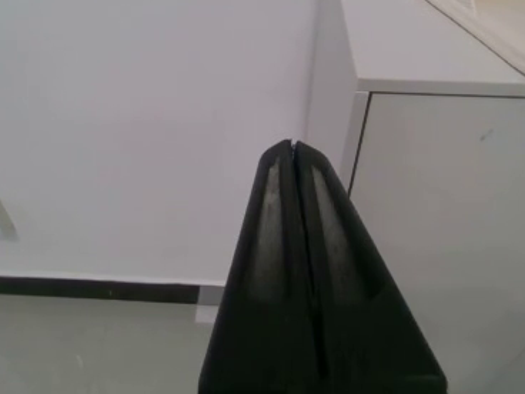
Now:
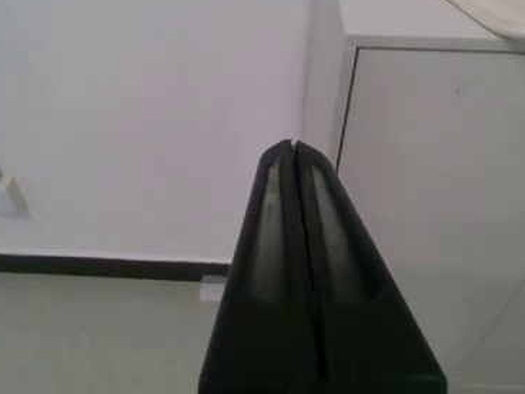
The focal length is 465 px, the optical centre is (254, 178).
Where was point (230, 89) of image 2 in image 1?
[227, 111]
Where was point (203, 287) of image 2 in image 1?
[199, 309]
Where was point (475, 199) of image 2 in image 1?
[496, 249]
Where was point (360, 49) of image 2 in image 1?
[373, 93]
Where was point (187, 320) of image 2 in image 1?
[183, 345]
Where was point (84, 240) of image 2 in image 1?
[75, 262]
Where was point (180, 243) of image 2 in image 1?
[175, 265]
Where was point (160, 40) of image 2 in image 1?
[151, 60]
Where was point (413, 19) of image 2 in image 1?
[432, 59]
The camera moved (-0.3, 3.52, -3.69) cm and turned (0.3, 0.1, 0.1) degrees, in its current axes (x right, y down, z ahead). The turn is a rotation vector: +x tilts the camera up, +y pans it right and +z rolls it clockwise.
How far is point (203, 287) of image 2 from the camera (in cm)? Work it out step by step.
In image 1: (199, 309)
Lens distortion: small
Corrected for the turn = (199, 309) rotated by (-0.3, -0.1, -0.1) degrees = (198, 312)
Disparity in y = 312 - 287 = 25 px
Pixels from centre = 312 - 178 = 134 px
Depth = (focal length × move down - pixels from centre × move ahead) / disparity = (465 × 3.52 - 134 × (-3.69)) / 25 = (1636.8 - (-494.46)) / 25 = 2131.26 / 25 = 85.3 cm
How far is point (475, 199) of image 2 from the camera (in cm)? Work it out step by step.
In image 1: (496, 249)
Lens distortion: small
Corrected for the turn = (496, 249) rotated by (-0.3, -0.1, -0.1) degrees = (495, 251)
Disparity in y = 251 - 199 = 52 px
Pixels from centre = 251 - 178 = 73 px
Depth = (focal length × move down - pixels from centre × move ahead) / disparity = (465 × 3.52 - 73 × (-3.69)) / 52 = (1636.8 - (-269.37)) / 52 = 1906.17 / 52 = 36.7 cm
